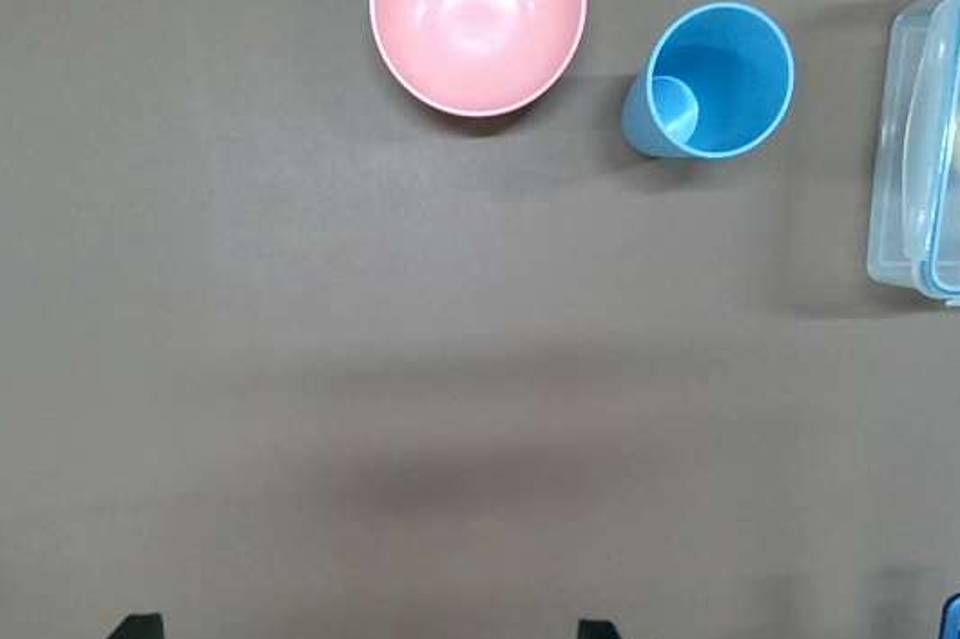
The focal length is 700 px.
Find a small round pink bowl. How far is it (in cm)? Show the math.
Position in the image: (477, 24)
Edges: (374, 29), (582, 29)
Size in pixels = 582 - 374 = 208 px
Real size ≈ 13.1 cm
Distance = focal length × real size / size in pixels = 700 × 13.1 / 208 = 44.1 cm
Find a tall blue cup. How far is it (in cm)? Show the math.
Position in the image: (710, 84)
Edges: (708, 4), (708, 158)
Size in pixels = 158 - 4 = 154 px
Real size ≈ 9.5 cm
Distance = focal length × real size / size in pixels = 700 × 9.5 / 154 = 43.2 cm
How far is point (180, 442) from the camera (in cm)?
53.7
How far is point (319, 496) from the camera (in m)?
0.544
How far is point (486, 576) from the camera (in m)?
0.555
